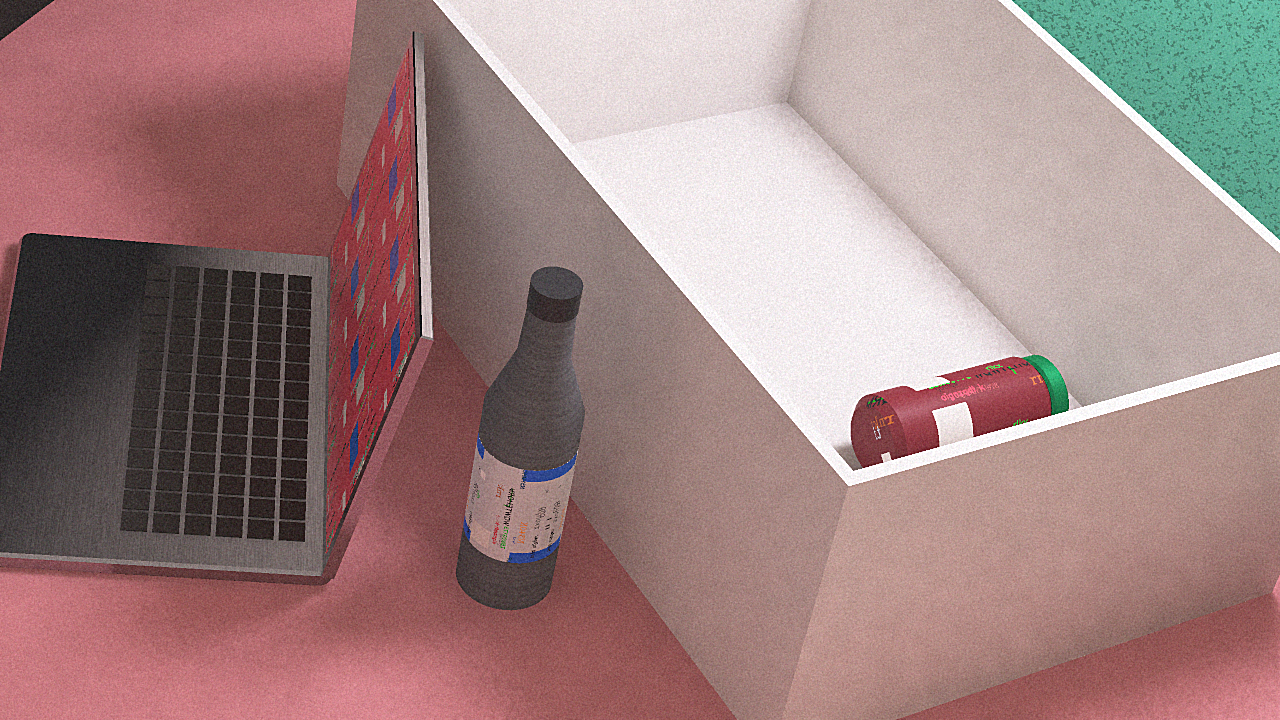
How far off is the bottle at column 525, row 455 from whoever took this picture?
=> approximately 1.5 m
is point column 225, row 587 closer than 0.7 m to the camera
Write 1 for yes and 0 for no.
=> 0
How far off is the bottle at column 525, row 455 from point column 883, row 450?
=> approximately 0.3 m
